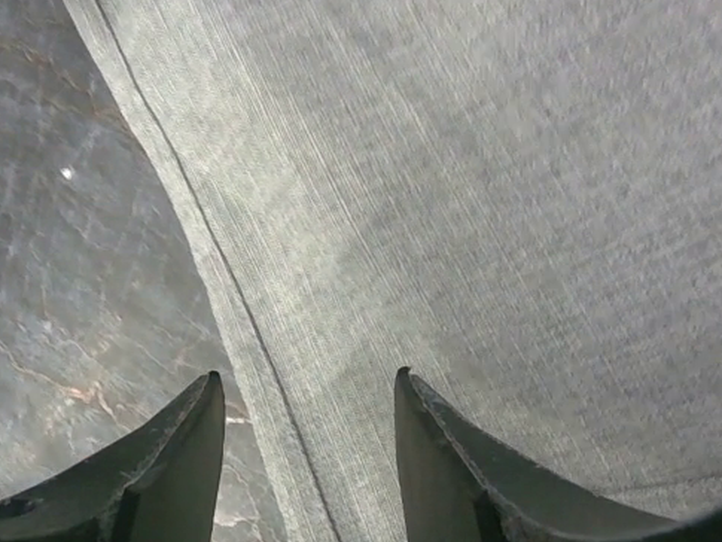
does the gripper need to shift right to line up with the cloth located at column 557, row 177 yep
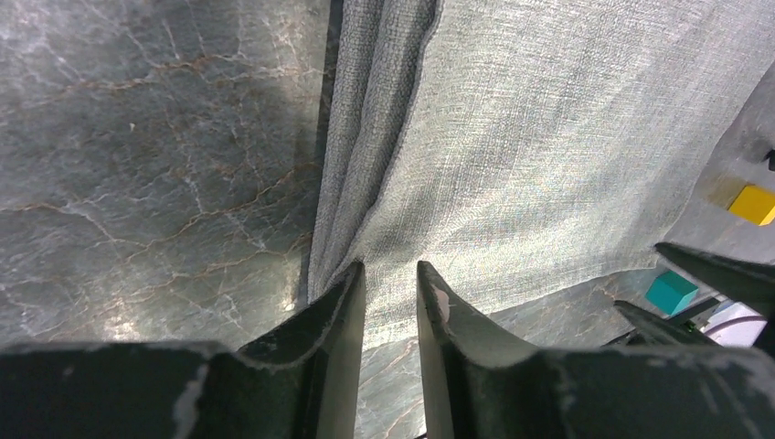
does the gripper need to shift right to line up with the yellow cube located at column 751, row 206 yep
